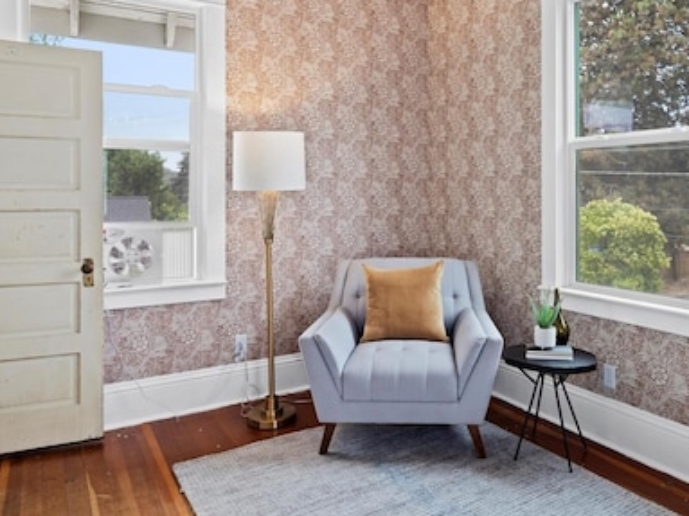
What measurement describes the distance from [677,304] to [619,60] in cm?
120

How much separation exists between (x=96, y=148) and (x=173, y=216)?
0.60 metres

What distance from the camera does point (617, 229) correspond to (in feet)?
9.37

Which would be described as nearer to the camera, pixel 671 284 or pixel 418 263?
pixel 671 284

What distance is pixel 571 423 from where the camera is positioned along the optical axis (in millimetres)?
3044

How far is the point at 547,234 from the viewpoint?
316 centimetres

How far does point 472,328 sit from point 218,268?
1518mm

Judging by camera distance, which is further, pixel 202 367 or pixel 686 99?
pixel 202 367

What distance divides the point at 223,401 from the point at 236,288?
654 mm

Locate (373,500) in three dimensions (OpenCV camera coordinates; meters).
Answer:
(0.12, 0.95, 2.42)

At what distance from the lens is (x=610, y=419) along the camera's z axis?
111 inches

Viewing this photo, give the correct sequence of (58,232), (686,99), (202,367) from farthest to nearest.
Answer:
(202,367) > (58,232) > (686,99)

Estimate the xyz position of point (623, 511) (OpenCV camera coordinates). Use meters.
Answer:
(1.06, 0.96, 2.23)

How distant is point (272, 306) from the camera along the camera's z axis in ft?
11.3

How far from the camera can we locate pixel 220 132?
352 cm

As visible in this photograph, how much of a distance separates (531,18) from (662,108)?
0.99m

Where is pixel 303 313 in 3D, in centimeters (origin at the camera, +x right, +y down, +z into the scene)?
(-24, 34, 384)

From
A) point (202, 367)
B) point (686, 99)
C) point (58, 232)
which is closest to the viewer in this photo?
point (686, 99)

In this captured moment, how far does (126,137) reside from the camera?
11.2 ft

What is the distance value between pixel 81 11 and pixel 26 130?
31.6 inches

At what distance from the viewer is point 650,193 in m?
2.68

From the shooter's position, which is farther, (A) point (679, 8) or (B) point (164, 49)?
(B) point (164, 49)

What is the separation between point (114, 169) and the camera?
3.41m
